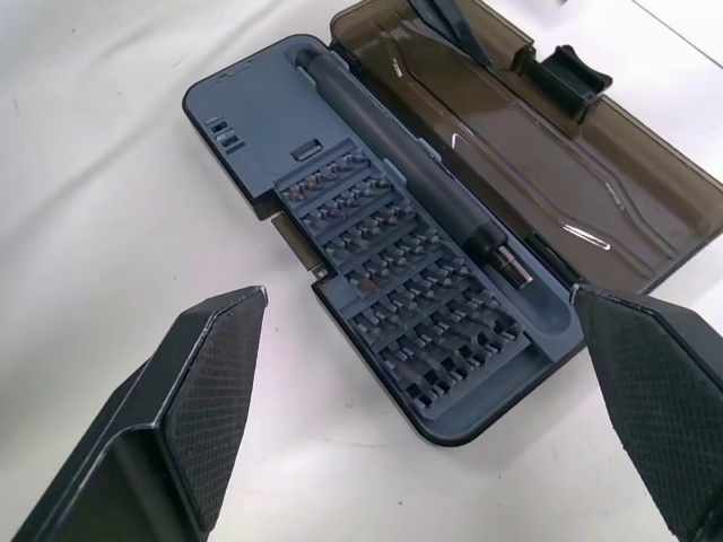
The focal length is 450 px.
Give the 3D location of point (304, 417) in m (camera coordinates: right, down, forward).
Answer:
(-0.020, 0.056, 0.170)

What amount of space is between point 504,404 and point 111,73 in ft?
0.882

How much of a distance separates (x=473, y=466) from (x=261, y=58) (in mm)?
215

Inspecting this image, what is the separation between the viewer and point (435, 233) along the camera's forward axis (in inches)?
7.52

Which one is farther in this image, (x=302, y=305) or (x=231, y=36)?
(x=231, y=36)

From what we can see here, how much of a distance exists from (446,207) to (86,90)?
21.1 centimetres

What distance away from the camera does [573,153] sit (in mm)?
209

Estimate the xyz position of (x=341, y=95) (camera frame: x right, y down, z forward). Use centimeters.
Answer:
(-0.7, -8.6, 21.8)

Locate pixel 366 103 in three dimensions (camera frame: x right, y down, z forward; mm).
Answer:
(5, -82, 217)

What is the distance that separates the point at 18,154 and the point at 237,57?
0.127m

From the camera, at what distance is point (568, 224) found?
19.3 centimetres

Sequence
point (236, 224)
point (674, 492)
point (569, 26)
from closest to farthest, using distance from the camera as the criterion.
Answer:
point (674, 492) → point (236, 224) → point (569, 26)

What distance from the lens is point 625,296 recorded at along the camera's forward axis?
3.35 inches

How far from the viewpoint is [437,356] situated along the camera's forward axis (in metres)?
0.169

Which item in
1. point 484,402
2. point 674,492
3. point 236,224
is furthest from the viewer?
point 236,224

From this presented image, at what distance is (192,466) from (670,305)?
3.21 inches

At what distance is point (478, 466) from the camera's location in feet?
0.524

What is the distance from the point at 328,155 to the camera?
0.681ft

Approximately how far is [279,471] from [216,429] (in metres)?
0.102

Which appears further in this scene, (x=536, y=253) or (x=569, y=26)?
(x=569, y=26)

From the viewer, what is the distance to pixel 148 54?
25.9 centimetres

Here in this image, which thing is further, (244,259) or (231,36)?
(231,36)

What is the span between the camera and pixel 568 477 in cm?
15.6
